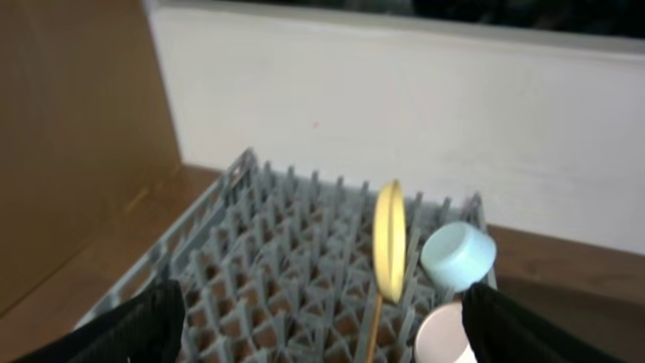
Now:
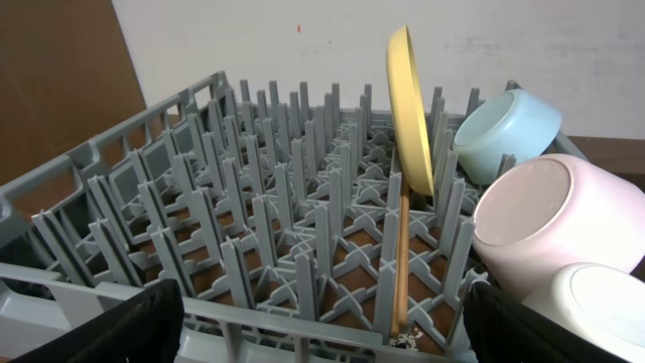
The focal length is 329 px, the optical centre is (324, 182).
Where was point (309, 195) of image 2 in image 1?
[312, 281]
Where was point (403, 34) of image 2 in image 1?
[387, 204]
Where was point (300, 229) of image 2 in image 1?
[304, 315]
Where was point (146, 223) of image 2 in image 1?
[196, 295]
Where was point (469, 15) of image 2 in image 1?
[451, 138]
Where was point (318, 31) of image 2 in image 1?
[332, 130]
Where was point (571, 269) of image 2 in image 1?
out of view
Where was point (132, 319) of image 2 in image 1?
on the gripper
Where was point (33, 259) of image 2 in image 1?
hidden
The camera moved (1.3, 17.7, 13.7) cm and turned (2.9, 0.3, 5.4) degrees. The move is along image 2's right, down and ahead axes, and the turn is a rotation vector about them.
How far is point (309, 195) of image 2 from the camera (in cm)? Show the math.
Match in image 1: (312, 281)
Lens distortion: small
Without the rotation = (312, 281) rotated by (-2.9, -0.3, -5.4) degrees = (320, 300)
Shift in y = 300 - 195 = 105 px
Pixels from centre = 300 - 182 = 118 px
Depth = (focal length * move down - pixels from centre * move ahead) / shift = (329 * 17.7 - 118 * 13.7) / 105 = (5823.3 - 1616.6) / 105 = 4206.7 / 105 = 40.1 cm
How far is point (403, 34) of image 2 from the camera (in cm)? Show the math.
Match in image 1: (387, 204)
Lens distortion: small
Without the rotation = (387, 204) rotated by (-2.9, -0.3, -5.4) degrees = (388, 215)
Shift in y = 215 - 34 = 181 px
Pixels from centre = 215 - 182 = 33 px
Depth = (focal length * move down - pixels from centre * move ahead) / shift = (329 * 17.7 - 33 * 13.7) / 181 = (5823.3 - 452.1) / 181 = 5371.2 / 181 = 29.7 cm
